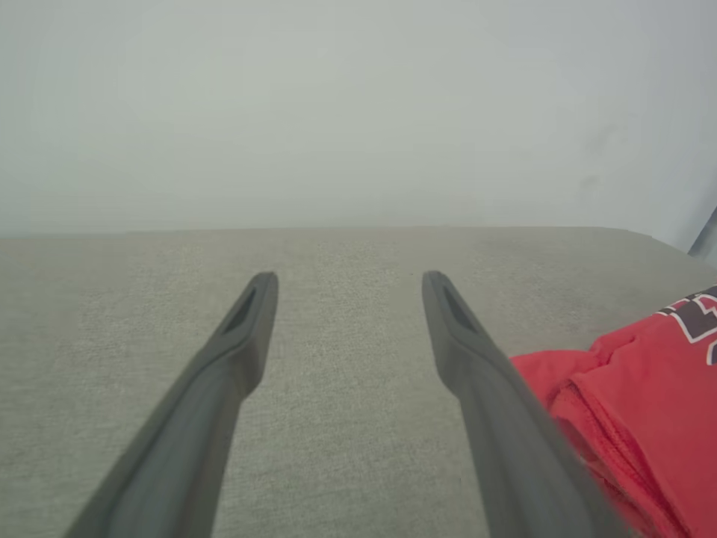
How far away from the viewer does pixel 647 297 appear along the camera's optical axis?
15.45 inches

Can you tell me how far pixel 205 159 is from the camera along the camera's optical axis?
1.861ft

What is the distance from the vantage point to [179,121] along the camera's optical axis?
1.738ft

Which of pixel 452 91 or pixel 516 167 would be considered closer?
pixel 452 91

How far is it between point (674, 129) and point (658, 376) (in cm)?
81.9

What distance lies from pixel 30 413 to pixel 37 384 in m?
0.022

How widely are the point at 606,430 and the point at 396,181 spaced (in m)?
0.528

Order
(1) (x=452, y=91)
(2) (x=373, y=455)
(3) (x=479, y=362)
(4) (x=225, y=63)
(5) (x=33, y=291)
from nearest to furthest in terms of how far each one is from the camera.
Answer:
1. (3) (x=479, y=362)
2. (2) (x=373, y=455)
3. (5) (x=33, y=291)
4. (4) (x=225, y=63)
5. (1) (x=452, y=91)

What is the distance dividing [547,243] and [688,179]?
0.718 metres

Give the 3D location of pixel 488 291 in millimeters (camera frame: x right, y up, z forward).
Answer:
(129, -22, 362)

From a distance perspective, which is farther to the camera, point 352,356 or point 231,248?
point 231,248

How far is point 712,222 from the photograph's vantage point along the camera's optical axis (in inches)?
38.71

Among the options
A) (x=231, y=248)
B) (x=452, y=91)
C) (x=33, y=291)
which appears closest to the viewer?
(x=33, y=291)

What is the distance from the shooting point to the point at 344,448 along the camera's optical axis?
212 millimetres

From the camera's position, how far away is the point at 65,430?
20.0cm

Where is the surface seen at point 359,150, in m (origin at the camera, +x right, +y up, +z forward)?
(0.002, 0.205, 0.622)

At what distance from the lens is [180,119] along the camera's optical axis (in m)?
0.528

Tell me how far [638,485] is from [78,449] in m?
0.304

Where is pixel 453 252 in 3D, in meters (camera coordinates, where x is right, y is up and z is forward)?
(0.112, 0.020, 0.430)

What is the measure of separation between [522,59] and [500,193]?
24.9 cm

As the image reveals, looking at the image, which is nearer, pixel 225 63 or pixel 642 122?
pixel 225 63

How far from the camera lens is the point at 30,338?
0.819 ft

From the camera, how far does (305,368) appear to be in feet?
0.838
